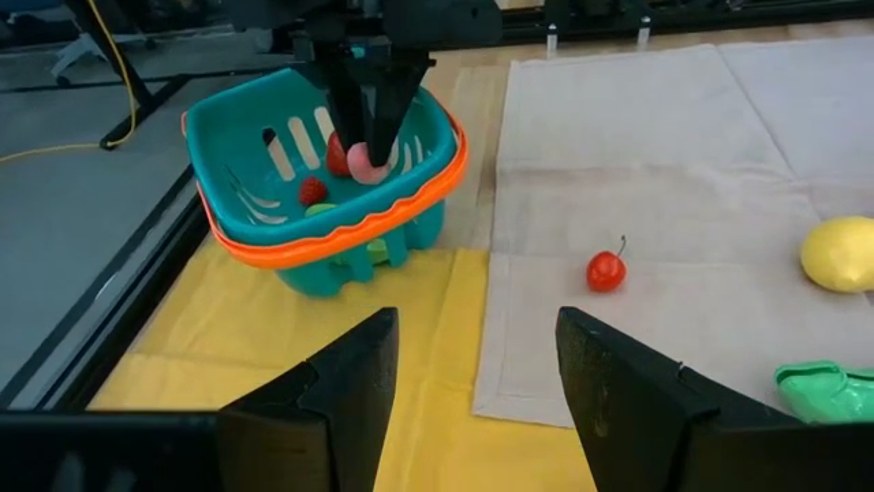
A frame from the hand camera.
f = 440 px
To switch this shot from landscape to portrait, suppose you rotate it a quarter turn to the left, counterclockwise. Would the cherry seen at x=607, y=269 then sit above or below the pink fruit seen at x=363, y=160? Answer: above
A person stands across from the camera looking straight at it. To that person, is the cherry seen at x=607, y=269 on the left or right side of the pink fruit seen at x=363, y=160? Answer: left
